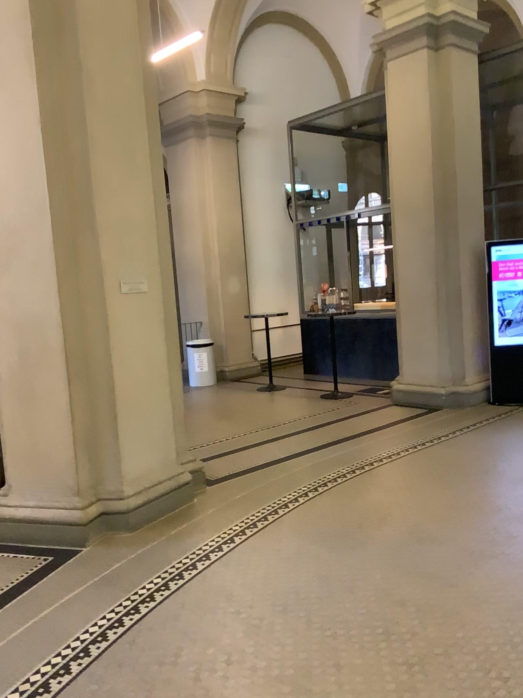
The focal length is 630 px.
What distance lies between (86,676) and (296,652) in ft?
2.83

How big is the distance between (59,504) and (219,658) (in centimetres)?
181

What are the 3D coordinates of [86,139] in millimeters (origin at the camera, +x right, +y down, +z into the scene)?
(-1101, -1314, 3948)

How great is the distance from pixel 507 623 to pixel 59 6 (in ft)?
13.5

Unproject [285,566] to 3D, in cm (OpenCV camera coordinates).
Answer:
(13, 117, 342)

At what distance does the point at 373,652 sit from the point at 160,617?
1.02 metres

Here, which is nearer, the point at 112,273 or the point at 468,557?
the point at 468,557

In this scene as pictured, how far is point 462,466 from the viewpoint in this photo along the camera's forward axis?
15.9 feet

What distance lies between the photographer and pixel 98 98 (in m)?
4.01

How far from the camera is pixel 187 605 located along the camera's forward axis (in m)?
3.09

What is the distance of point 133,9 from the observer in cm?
425

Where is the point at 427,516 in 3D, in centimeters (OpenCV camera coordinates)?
(104, 105, 396)

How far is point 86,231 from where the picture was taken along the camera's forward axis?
3970 mm

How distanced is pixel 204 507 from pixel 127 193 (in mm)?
2212

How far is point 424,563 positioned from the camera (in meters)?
3.33

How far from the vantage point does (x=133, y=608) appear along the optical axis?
3.10 metres

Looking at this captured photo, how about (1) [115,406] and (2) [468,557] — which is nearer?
(2) [468,557]

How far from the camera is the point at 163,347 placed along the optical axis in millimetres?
4497

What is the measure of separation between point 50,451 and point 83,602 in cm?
112

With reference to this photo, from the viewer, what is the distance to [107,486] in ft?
13.7
